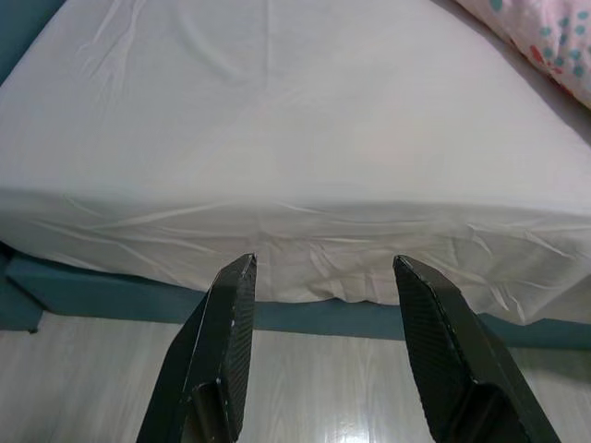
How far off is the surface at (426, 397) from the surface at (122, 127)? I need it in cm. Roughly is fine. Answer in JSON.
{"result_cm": 55}
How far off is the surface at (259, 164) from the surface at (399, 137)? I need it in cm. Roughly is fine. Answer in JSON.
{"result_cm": 20}
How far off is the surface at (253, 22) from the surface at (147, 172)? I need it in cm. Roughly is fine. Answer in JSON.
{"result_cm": 41}
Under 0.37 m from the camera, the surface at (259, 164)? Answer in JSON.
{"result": false}
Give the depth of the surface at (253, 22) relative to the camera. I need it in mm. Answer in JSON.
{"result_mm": 706}
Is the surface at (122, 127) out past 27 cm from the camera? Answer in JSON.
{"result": true}
